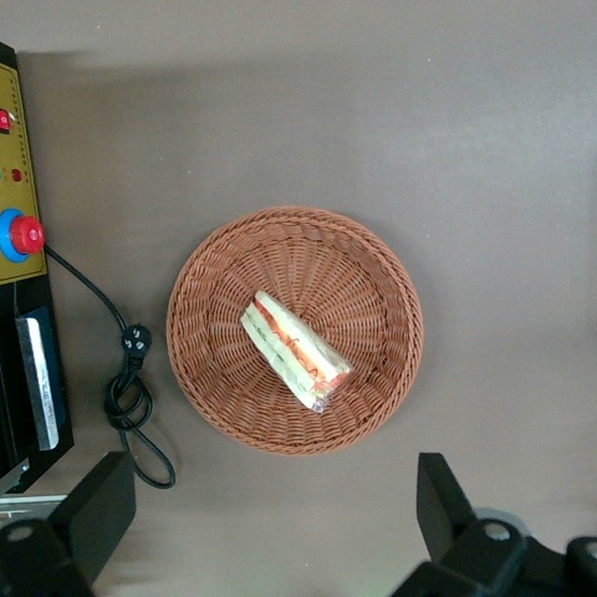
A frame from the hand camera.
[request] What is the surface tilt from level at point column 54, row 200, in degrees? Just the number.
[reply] 0
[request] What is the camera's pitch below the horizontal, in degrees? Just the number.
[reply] 79
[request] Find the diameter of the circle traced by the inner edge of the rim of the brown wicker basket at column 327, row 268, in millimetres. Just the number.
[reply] 273
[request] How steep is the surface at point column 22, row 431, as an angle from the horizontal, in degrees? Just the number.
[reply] 87
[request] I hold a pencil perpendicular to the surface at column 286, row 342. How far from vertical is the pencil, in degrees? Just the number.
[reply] 40
